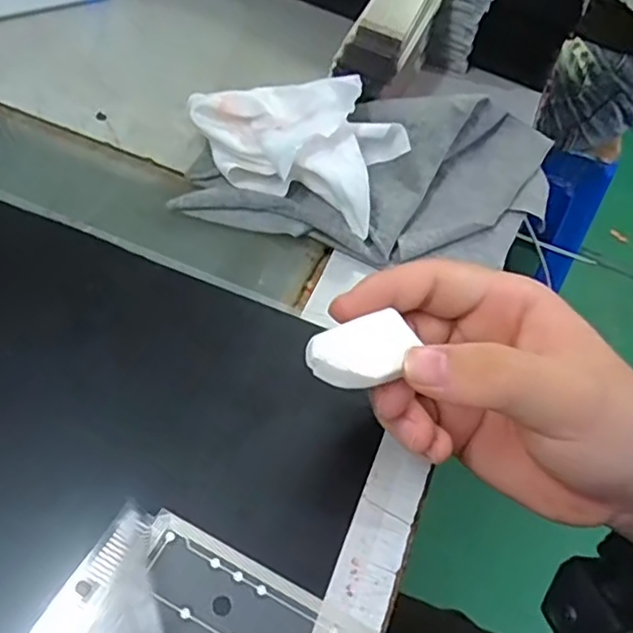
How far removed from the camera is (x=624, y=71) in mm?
999

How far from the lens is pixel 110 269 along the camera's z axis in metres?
0.30

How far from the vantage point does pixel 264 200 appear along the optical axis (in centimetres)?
32.9

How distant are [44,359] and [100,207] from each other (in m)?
0.09

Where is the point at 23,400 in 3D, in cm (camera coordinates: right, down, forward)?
(-12.0, 3.4, 25.7)

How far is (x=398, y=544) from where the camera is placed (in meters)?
0.24

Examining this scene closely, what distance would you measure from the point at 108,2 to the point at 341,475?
0.38 m

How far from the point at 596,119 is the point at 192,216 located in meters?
0.96

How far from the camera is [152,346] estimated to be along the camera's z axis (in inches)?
10.97

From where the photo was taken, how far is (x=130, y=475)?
0.788 ft

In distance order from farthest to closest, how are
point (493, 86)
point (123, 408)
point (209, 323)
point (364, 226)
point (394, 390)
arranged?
point (493, 86) → point (364, 226) → point (209, 323) → point (123, 408) → point (394, 390)

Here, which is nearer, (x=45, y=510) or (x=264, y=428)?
(x=45, y=510)

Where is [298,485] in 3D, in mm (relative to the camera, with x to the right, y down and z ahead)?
(-7, 67, 248)

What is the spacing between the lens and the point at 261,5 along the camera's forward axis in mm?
483

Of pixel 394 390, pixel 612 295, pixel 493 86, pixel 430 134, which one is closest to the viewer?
pixel 394 390

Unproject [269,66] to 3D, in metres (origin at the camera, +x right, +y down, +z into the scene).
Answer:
(-0.032, -0.170, 0.427)

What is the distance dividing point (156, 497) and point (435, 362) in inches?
4.55

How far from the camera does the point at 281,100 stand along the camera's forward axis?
354mm

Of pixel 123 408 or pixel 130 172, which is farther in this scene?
pixel 130 172

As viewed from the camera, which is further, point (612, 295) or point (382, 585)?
point (612, 295)

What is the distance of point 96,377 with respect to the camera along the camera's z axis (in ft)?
0.88

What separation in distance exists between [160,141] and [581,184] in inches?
41.64

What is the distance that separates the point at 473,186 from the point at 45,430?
0.27 meters
